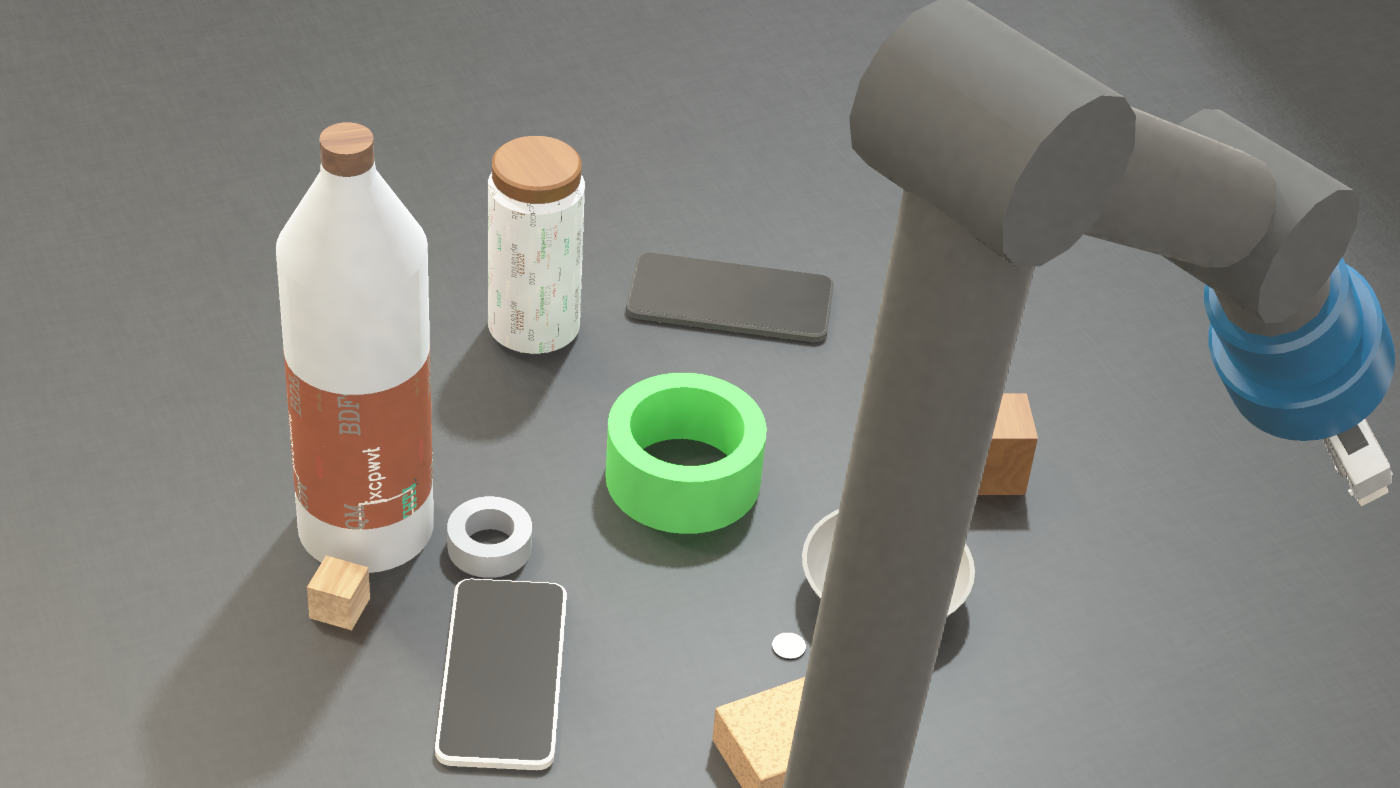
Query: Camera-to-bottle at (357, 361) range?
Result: It's about 1.38 m away.
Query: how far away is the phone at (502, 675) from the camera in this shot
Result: About 1.43 m from the camera.
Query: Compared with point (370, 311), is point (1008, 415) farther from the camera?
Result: yes
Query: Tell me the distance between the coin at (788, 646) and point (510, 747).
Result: I get 0.19 m.
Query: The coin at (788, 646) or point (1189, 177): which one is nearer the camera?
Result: That's point (1189, 177).
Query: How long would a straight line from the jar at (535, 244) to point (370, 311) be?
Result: approx 0.25 m
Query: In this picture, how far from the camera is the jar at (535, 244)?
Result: It's roughly 1.59 m from the lens.
